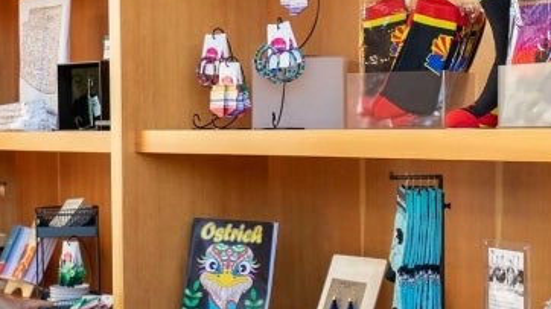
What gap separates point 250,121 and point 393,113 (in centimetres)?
91

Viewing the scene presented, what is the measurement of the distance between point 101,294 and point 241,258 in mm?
806

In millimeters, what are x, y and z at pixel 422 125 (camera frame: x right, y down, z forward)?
(278, -55, 2498)

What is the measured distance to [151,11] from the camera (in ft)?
10.6

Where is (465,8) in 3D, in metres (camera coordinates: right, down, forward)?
(0.37, -0.29, 2.57)

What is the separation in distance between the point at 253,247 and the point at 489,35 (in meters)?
0.79

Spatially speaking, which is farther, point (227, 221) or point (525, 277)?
point (227, 221)

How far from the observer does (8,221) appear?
15.8 ft

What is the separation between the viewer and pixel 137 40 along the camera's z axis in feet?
10.5

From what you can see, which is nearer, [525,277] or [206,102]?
[525,277]

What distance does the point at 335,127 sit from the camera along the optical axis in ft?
9.73

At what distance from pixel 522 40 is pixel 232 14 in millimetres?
1198

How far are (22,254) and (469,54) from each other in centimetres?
210

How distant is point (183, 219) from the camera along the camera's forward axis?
10.9 ft

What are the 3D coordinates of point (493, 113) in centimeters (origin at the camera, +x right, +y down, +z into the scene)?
(40, -7, 240)

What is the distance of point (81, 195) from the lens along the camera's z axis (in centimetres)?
436

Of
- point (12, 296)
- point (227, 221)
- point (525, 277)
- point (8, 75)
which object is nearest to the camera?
point (525, 277)

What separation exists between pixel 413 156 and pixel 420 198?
0.76 ft

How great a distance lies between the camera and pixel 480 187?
2.79m

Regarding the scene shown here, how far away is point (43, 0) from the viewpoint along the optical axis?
4167 millimetres

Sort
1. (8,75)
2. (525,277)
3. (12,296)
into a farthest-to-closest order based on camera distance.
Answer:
(8,75)
(12,296)
(525,277)

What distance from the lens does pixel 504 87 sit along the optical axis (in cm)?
227

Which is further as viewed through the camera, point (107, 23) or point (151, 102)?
point (107, 23)
